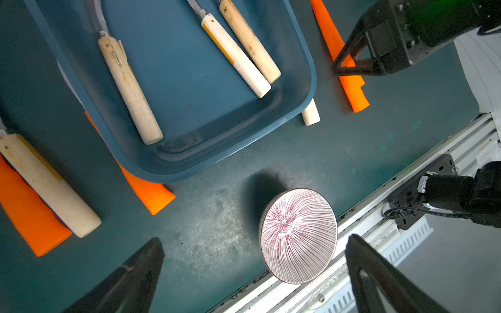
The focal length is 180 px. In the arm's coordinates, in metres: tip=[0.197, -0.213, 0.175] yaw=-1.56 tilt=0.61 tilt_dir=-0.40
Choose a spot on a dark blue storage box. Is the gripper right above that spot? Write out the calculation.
Dark blue storage box: pixel (211, 114)
Going straight down, the gripper lands at: (217, 199)
Offset right in the image ~ -0.011 m
Offset up in the image ~ 0.115 m
Image right, in the arm's axes = (cos(yaw), sin(yaw)) = (cos(-1.56), sin(-1.56)) = (0.011, -1.000)
Image up, in the arm's axes = (-sin(yaw), cos(yaw)) = (1.000, 0.011)
Move = offset right * image right + offset up * image up = -0.011 * (0.011, -1.000) + 0.115 * (1.000, 0.011) = (0.115, 0.012) m
New position = tip + move = (0.197, -0.213) + (0.115, 0.012) = (0.312, -0.201) m
Distance to move = sqrt(0.115**2 + 0.012**2) = 0.116 m
Lined up (within 0.02 m)? 0.116 >= 0.02, so no
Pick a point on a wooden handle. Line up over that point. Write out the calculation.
Wooden handle: pixel (113, 53)
Going straight down, the gripper lands at: (217, 199)
Offset right in the image ~ -0.128 m
Offset up in the image ~ 0.170 m
Image right, in the arm's axes = (cos(yaw), sin(yaw)) = (cos(-1.56), sin(-1.56)) = (0.011, -1.000)
Image up, in the arm's axes = (-sin(yaw), cos(yaw)) = (1.000, 0.011)
Move = offset right * image right + offset up * image up = -0.128 * (0.011, -1.000) + 0.170 * (1.000, 0.011) = (0.169, 0.130) m
New position = tip + move = (0.197, -0.213) + (0.169, 0.130) = (0.366, -0.083) m
Distance to move = sqrt(0.169**2 + 0.130**2) = 0.213 m
Lined up before moving (within 0.02 m)? 0.213 >= 0.02, so no
